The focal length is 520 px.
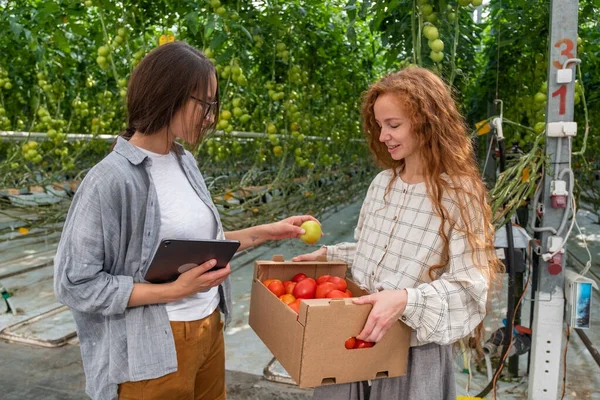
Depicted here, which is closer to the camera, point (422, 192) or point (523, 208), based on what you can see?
point (422, 192)

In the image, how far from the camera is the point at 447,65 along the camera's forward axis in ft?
10.7

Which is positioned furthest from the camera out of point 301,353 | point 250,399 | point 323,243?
point 323,243

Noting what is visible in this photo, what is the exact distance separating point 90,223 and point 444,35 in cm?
213

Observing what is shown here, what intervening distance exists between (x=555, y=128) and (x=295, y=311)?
137 cm

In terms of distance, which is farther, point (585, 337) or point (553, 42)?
point (585, 337)

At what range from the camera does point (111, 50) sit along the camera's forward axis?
3.12 metres

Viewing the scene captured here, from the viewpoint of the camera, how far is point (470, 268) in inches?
50.2

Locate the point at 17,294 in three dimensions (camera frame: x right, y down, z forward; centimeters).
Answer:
(-221, 74, 406)

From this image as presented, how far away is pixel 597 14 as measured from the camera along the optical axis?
3568 millimetres

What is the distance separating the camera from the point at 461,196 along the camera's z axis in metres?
1.32

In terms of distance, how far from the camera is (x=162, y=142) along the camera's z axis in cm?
136

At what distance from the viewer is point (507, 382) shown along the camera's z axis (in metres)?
2.69

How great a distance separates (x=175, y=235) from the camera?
4.36 ft

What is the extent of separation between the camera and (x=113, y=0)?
3102mm

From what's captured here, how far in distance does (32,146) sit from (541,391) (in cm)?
360

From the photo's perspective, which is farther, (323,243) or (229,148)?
(323,243)

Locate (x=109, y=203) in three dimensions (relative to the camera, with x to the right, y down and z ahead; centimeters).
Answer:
(-44, 1, 120)

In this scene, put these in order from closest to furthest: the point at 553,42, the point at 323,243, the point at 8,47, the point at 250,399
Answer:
the point at 553,42 → the point at 250,399 → the point at 8,47 → the point at 323,243

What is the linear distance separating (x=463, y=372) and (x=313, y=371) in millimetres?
1881

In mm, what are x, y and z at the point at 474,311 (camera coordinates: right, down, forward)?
(445, 284, 1319)

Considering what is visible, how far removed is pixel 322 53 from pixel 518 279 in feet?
9.73

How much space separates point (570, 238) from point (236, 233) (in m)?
5.68
